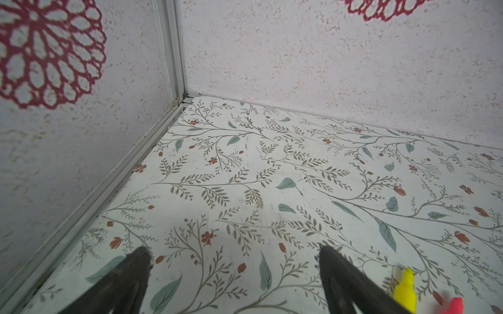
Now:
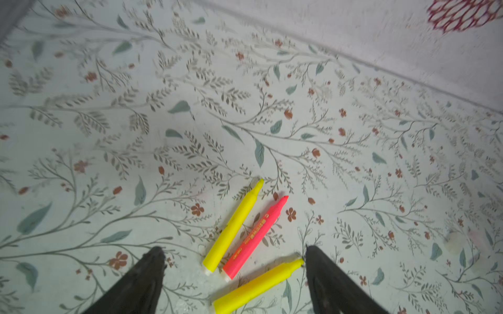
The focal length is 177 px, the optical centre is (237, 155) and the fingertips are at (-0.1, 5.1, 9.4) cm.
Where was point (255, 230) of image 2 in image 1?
out of view
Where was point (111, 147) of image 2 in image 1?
[232, 219]
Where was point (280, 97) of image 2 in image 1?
[381, 174]
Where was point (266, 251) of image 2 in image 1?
out of view
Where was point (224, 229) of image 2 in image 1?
out of view
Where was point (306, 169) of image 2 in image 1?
[461, 260]
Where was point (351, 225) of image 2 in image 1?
out of view
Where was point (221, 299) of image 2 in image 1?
out of view
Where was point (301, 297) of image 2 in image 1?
out of view
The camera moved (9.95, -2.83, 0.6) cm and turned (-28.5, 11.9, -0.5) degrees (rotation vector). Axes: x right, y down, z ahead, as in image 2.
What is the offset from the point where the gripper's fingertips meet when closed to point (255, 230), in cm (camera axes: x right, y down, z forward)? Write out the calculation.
Match in image 1: out of view, so can't triangulate
Estimated depth ≈ 21.5 cm
Right of the camera ≈ 2.3 cm
Down from the camera ≈ 8.6 cm
From the fingertips = (right, down, depth) − fingertips = (2.3, 8.6, 21.5) − (-0.1, 5.1, 9.4) = (2.4, 3.5, 12.1) cm
Would closing now pinch that exact spot? no
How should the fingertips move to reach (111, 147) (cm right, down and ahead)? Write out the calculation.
Match in image 1: (232, 219)
Lens distortion: small
Corrected for the turn = (232, 219) rotated by (28.5, -11.9, 0.5) degrees = (195, 128)
Parallax in x = 195 − 111 = 84 px
Pixels from centre = 195 − 237 = -42 px
Depth = (focal length × move right − pixels from centre × move ahead) ÷ parallax = (177 × 9.95 − (-42) × 0.6) ÷ 84 = (1761.15 − (-25.2)) ÷ 84 = 1786.35 ÷ 84 = 21.3 cm
Right of the camera = (x − centre x) × depth ÷ focal length = (111 − 237) × 21.3 ÷ 177 = -15.2 cm
Down from the camera = (y − centre y) × depth ÷ focal length = (147 − 155) × 21.3 ÷ 177 = -1.0 cm
From the fingertips = (right, down, depth) − fingertips = (-15.2, -1.0, 21.3) − (-0.1, 5.1, 9.4) = (-15.1, -6.1, 11.9) cm
Would closing now pinch that exact spot? no
